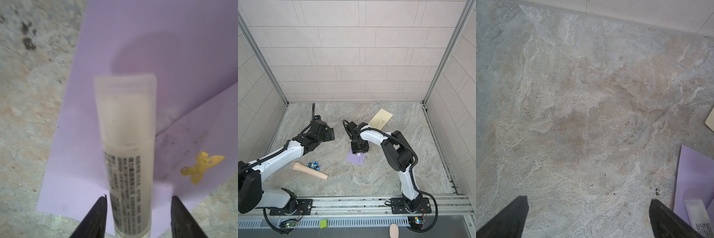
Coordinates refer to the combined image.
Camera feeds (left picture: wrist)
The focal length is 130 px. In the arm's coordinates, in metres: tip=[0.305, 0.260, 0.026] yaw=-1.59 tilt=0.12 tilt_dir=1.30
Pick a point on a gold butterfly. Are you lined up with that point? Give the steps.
Gold butterfly: at (201, 166)
Spot straight below the gripper: (135, 192)
Gap right in the image ≈ 0.041 m
Gap up in the image ≈ 0.030 m
Image right, in the arm's axes = (cos(yaw), sin(yaw)) = (cos(-1.59), sin(-1.59)) = (-0.019, -1.000)
Image up, in the arm's axes = (-sin(yaw), cos(yaw)) = (1.000, -0.019)
Move = gap right × image right + gap up × image up = 0.041 × (-0.019, -1.000) + 0.030 × (1.000, -0.019) = (0.029, -0.042) m
Goal = tip + move = (0.305, 0.260) + (0.029, -0.042) = (0.334, 0.218) m
Distance to move = √(0.029² + (-0.042)²) = 0.051 m
Lined up (within 0.02 m)? 0.051 ≥ 0.02, so no
